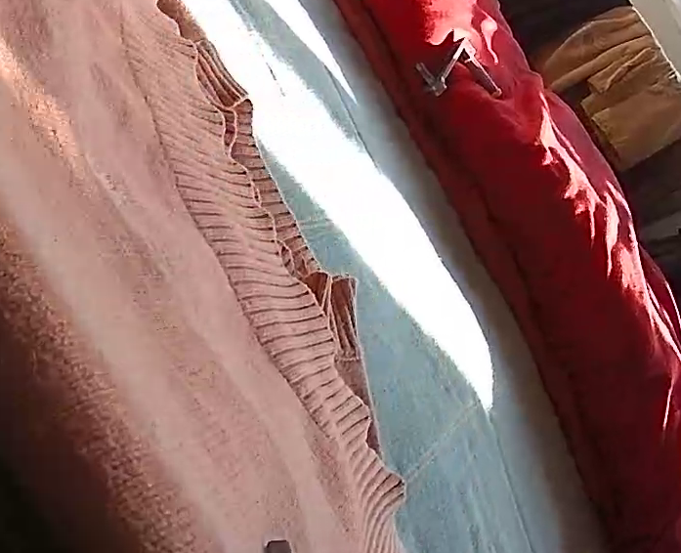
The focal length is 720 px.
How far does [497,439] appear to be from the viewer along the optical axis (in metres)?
0.560

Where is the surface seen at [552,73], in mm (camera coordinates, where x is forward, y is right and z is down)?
(1738, 539, -519)

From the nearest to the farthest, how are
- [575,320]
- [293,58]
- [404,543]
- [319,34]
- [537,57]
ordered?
[404,543], [293,58], [319,34], [575,320], [537,57]

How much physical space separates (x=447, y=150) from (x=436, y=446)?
0.387m

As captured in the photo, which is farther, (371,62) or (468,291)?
(371,62)

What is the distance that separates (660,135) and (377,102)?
124.6 centimetres

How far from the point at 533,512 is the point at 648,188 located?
4.526 feet

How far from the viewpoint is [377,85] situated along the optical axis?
0.723 m

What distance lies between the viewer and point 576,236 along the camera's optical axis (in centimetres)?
72.7

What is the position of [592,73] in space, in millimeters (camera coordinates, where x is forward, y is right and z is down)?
(1699, 634, -517)

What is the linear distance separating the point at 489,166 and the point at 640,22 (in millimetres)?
1237

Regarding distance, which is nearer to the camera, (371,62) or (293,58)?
(293,58)

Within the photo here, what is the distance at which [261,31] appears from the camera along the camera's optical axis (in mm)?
542

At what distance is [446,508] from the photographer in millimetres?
435

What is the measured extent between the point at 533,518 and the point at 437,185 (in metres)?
0.332

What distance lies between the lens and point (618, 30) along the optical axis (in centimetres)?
168.2

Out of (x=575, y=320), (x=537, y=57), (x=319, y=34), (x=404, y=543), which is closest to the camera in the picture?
(x=404, y=543)

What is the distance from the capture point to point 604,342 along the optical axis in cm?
71.7

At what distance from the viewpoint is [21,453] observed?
3.59 inches

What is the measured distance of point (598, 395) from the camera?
2.367ft

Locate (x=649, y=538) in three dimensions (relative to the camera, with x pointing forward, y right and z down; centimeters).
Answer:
(69.9, 34.2, 26.6)

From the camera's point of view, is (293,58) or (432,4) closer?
(293,58)

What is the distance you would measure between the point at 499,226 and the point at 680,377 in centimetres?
26.8
